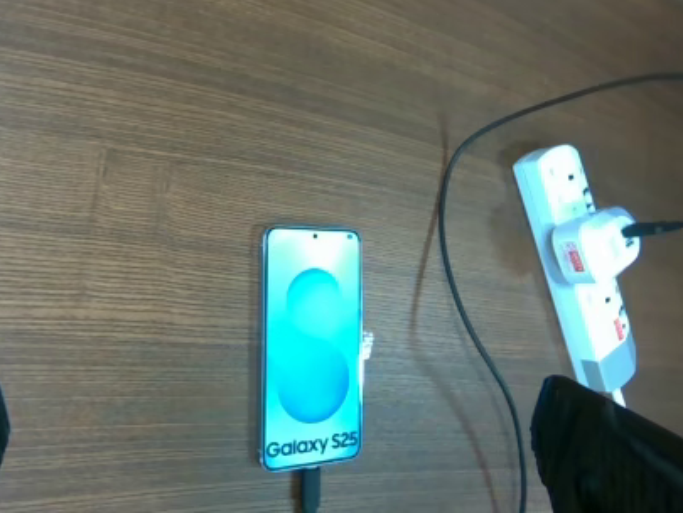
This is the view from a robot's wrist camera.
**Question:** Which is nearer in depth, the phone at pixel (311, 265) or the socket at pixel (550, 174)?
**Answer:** the phone

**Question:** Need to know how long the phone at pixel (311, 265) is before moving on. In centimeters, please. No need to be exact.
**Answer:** 15 centimeters

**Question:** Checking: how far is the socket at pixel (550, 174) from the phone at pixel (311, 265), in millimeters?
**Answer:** 226 millimeters

